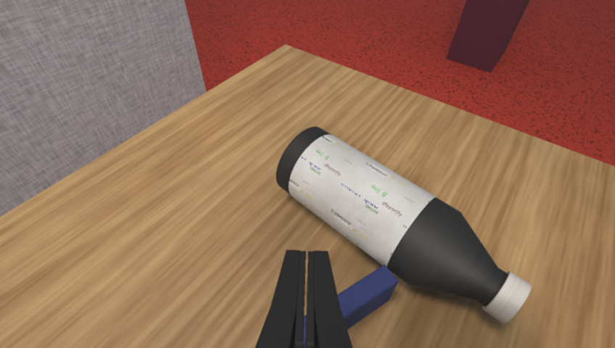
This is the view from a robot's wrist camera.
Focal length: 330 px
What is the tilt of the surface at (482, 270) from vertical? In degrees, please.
59
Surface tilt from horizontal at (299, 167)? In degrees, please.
49
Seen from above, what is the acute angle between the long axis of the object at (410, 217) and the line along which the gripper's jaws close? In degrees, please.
41
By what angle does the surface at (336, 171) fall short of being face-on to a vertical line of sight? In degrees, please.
24
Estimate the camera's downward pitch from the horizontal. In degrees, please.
48
